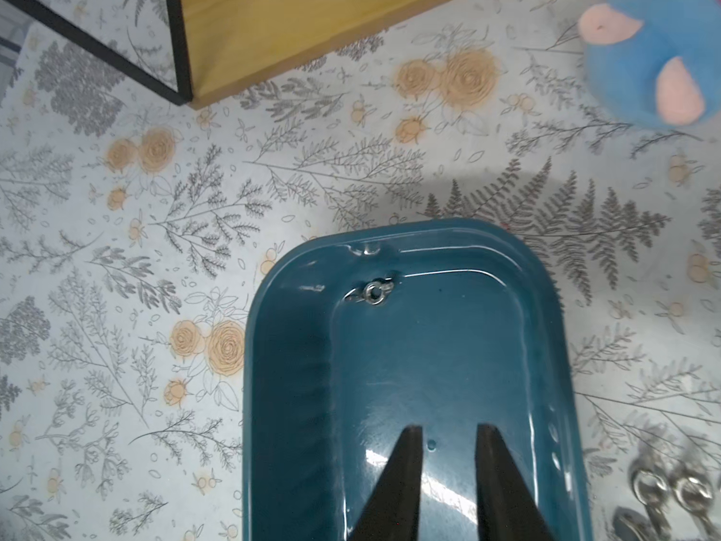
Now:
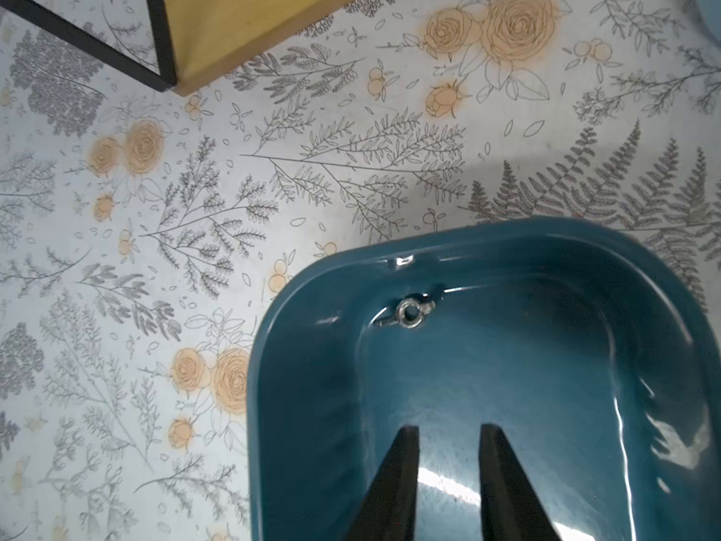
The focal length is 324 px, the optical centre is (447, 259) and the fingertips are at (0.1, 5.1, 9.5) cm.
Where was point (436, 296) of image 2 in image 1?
[395, 279]
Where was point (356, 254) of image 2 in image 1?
[334, 238]
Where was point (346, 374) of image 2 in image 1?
[321, 339]
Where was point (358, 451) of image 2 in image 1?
[327, 401]
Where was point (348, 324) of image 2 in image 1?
[325, 299]
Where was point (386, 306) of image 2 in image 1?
[356, 287]
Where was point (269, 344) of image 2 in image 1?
[262, 311]
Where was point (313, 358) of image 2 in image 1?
[296, 324]
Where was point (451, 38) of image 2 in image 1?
[417, 83]
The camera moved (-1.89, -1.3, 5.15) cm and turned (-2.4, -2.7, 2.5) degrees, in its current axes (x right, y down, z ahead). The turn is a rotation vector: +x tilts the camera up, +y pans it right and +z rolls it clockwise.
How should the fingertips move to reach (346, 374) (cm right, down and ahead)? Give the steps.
Match in image 1: (321, 339)
Lens distortion: small
Without the rotation = (321, 339) rotated by (2.4, 2.7, -2.5) degrees = (343, 328)
Parallax in y = 328 − 374 = -46 px
Pixels from centre = 328 − 259 = 69 px
Depth = (focal length × move down − pixels from centre × move ahead) ÷ parallax = (324 × (-1.3) − 69 × 5.15) ÷ (-46) = (-421.2 − 355.35) ÷ (-46) = -776.55 ÷ (-46) = 16.9 cm
Right of the camera ≈ -5.3 cm
Down from the camera ≈ 5.6 cm
From the fingertips = (right, down, depth) − fingertips = (-5.3, 5.6, 16.9) − (0.1, 5.1, 9.5) = (-5.4, 0.5, 7.4) cm
Between the fingers? no
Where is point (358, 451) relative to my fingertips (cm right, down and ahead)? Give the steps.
Match in image 1: (327, 401)
Lens distortion: small
Without the rotation = (327, 401) rotated by (2.4, 2.7, -2.5) degrees = (352, 388)
Parallax in y = 388 − 451 = -63 px
Pixels from centre = 388 − 259 = 129 px
Depth = (focal length × move down − pixels from centre × move ahead) ÷ parallax = (324 × (-1.3) − 129 × 5.15) ÷ (-63) = (-421.2 − 664.35) ÷ (-63) = -1085.55 ÷ (-63) = 17.2 cm
Right of the camera ≈ -4.7 cm
Down from the camera ≈ 9.6 cm
From the fingertips = (right, down, depth) − fingertips = (-4.7, 9.6, 17.2) − (0.1, 5.1, 9.5) = (-4.8, 4.5, 7.7) cm
Between the fingers? no
